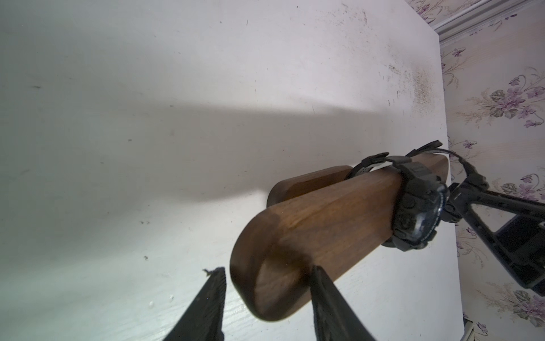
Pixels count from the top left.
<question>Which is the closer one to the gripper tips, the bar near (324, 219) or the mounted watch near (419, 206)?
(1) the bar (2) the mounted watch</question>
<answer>(1)</answer>
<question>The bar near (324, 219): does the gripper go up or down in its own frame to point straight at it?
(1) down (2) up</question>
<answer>(2)</answer>
